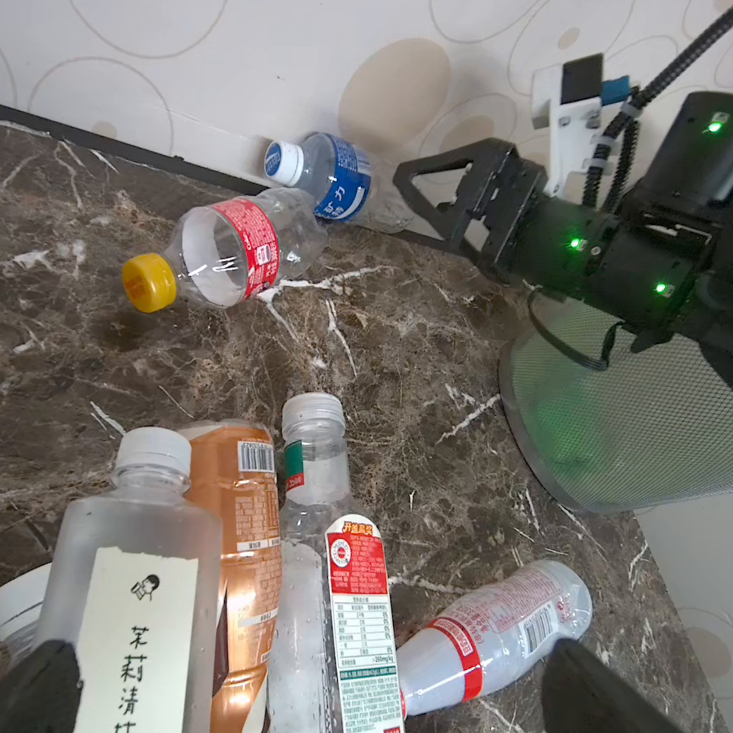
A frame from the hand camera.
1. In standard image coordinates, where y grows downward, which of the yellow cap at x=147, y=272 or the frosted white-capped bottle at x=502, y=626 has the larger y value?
The frosted white-capped bottle.
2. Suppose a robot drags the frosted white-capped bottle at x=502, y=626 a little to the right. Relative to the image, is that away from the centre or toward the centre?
Away from the centre.
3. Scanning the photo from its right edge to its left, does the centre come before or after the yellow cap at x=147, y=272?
Before.
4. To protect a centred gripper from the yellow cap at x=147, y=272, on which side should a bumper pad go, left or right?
Left.
